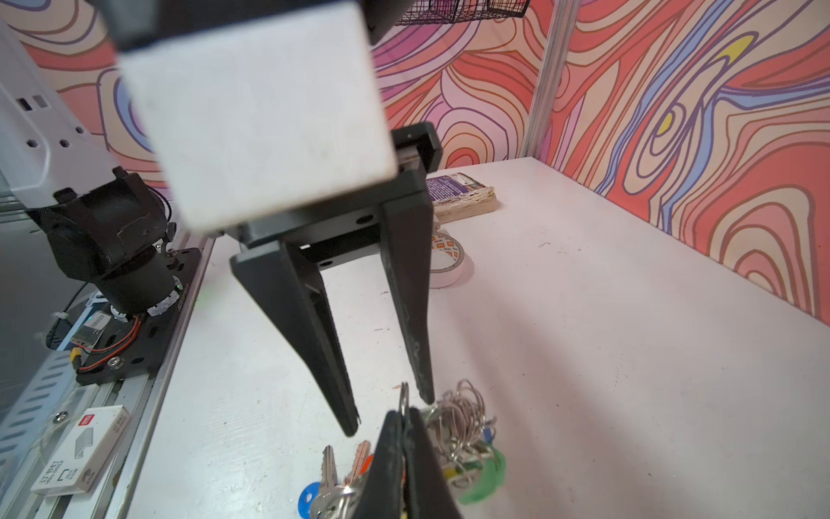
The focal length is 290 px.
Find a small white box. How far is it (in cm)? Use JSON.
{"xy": [67, 476], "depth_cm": 21.5}
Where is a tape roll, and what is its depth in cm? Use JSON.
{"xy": [448, 251], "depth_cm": 41.3}
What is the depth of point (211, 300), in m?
0.37
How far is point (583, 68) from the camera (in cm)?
60.8
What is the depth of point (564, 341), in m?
0.32
